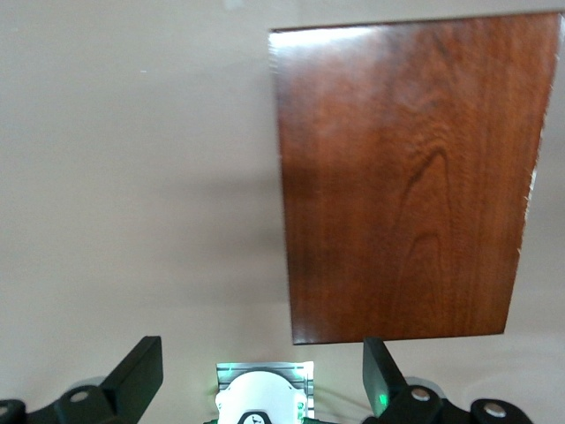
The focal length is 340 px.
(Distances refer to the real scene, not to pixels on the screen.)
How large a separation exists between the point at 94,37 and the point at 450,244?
0.55 metres

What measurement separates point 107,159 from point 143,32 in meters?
0.20

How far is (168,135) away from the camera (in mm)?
537

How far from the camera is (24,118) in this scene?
53.0 centimetres

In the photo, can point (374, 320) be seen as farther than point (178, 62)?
No

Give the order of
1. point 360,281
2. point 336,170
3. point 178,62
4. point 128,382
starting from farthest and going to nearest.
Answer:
point 178,62 > point 360,281 > point 336,170 > point 128,382

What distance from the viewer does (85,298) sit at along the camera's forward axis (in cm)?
64.2

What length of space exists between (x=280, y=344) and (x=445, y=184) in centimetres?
46.9

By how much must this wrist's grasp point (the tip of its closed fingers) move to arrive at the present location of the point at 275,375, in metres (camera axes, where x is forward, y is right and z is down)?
(0.509, -0.008, 0.254)

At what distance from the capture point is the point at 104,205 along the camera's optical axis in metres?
0.58

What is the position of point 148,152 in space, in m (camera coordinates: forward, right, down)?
(0.547, -0.219, -0.102)

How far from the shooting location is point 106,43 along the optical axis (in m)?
0.49

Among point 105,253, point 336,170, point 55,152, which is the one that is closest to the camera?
point 336,170

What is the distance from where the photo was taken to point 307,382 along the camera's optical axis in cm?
70.8

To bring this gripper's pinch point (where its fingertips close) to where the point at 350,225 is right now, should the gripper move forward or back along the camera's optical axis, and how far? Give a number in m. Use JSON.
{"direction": "forward", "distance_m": 0.197}

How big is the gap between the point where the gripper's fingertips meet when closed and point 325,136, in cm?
22.2

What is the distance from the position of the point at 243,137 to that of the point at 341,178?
0.24m

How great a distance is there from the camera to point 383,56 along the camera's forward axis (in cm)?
30.6

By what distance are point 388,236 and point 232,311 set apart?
38.8 cm

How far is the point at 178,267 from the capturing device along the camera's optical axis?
2.028ft

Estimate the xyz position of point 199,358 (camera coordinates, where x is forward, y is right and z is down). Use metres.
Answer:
(0.689, -0.174, 0.288)

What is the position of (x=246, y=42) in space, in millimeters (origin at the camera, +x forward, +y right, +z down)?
(491, -56, -250)

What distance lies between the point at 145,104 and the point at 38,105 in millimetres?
166

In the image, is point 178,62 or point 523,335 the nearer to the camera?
point 178,62

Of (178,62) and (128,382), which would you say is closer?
(128,382)

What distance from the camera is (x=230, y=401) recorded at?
658 millimetres

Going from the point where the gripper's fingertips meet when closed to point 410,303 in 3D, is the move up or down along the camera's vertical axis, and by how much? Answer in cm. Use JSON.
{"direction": "down", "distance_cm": 3.9}
